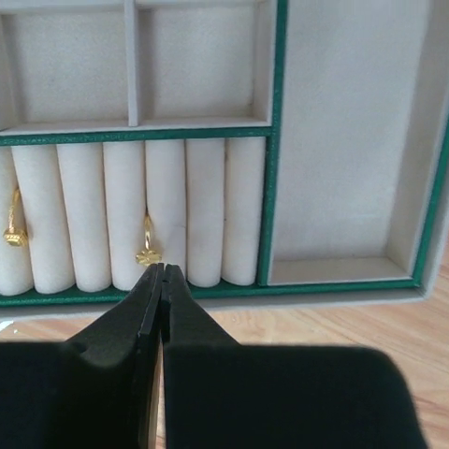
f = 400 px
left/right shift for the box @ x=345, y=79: right 68 millimeters
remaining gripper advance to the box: 58 millimeters
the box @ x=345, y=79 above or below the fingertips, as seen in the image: above
